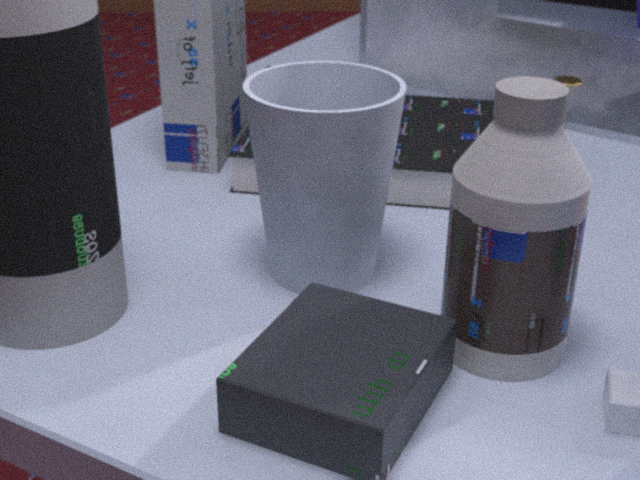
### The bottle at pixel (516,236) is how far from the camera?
Approximately 37.8 cm

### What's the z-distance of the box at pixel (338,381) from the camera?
Approximately 36.3 cm

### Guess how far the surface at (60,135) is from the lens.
Approximately 39.0 cm

